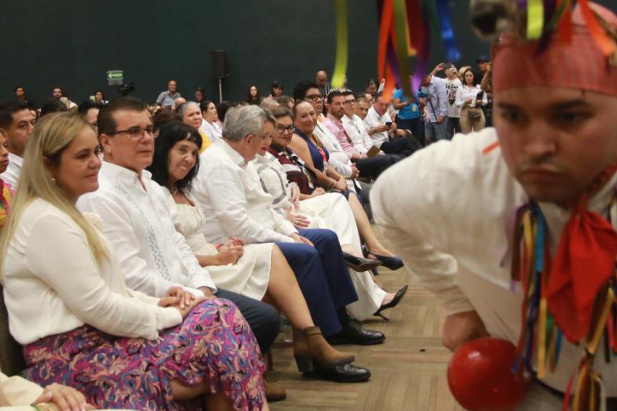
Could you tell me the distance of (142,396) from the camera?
7.16 ft

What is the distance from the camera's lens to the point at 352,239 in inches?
187

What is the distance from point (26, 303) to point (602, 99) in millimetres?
1725

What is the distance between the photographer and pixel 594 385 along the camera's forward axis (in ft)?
4.15

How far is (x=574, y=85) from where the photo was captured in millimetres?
1113

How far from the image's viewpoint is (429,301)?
4.87 metres

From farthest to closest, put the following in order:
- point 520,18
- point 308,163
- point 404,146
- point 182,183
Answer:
point 404,146 → point 308,163 → point 182,183 → point 520,18

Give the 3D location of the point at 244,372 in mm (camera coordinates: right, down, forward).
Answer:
(-200, 509, 2371)

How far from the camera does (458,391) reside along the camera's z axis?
4.50ft

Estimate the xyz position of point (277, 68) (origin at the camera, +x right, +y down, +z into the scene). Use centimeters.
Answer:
(-53, -232, 1286)

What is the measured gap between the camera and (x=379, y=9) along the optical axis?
1.28 m

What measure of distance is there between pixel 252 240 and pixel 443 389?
3.64ft

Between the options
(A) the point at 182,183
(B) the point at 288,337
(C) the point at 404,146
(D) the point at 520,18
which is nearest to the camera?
(D) the point at 520,18

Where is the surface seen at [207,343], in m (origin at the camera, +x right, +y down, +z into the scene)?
(-0.31, 0.42, 2.33)

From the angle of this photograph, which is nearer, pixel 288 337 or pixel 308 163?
pixel 288 337

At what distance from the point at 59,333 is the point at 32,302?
0.39 feet

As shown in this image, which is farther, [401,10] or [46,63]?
[46,63]

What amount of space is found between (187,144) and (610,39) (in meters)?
2.47

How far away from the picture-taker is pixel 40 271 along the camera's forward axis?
2.19m

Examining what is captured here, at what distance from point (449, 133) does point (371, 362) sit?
8084mm

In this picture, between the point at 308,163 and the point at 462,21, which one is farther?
the point at 462,21

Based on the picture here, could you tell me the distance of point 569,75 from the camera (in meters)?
1.11

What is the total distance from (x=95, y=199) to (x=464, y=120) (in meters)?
5.42
